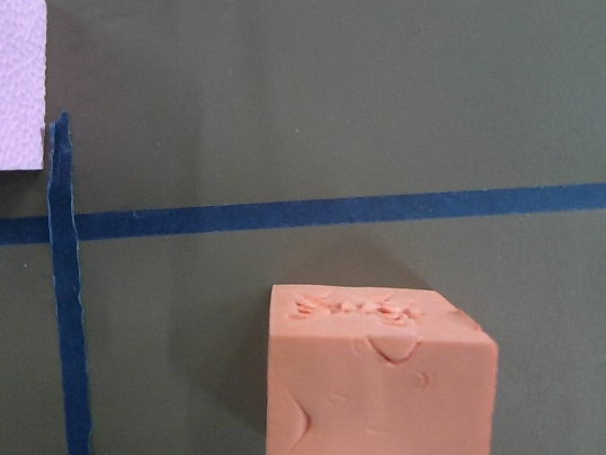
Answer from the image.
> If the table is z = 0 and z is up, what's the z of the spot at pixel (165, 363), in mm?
0
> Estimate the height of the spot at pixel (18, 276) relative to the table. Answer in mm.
0
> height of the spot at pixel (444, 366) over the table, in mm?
59
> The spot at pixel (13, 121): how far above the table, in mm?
22
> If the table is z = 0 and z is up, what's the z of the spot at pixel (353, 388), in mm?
59
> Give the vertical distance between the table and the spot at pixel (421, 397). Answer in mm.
59
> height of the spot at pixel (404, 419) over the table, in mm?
59
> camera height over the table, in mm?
194
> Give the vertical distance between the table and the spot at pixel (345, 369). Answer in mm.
59
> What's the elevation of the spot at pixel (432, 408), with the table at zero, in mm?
59
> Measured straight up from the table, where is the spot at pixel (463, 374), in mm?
59
